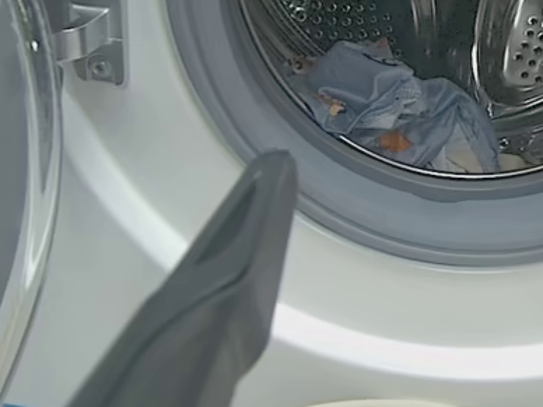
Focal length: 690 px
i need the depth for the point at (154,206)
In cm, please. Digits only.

44.8

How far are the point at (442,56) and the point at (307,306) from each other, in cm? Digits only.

37.2

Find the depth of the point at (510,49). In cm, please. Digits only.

69.8

